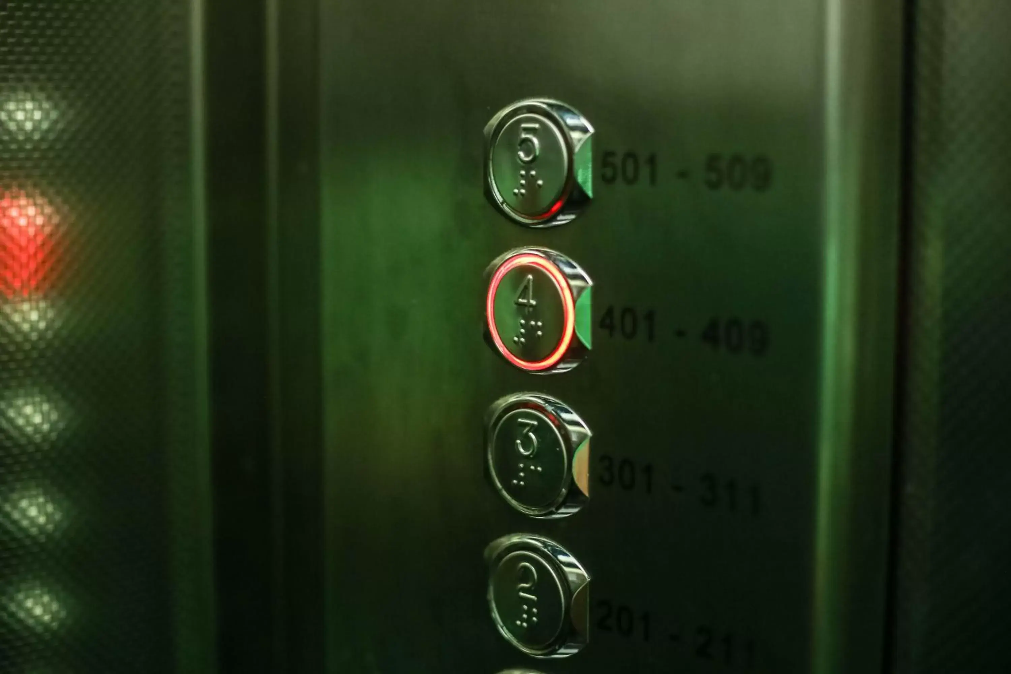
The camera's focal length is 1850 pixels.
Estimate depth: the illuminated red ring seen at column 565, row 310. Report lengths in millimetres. It's roughly 464 millimetres from the lens.
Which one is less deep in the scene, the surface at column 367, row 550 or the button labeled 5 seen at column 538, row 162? The button labeled 5 seen at column 538, row 162 is nearer.
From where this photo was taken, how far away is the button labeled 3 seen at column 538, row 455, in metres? About 0.478 metres.
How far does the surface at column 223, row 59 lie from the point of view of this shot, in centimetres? The camera is 54.7 centimetres from the surface at column 223, row 59.
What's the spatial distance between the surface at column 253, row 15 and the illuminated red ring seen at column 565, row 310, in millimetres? Somewhere around 150 millimetres.
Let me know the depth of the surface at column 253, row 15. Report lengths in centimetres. Estimated at 54.6 centimetres.
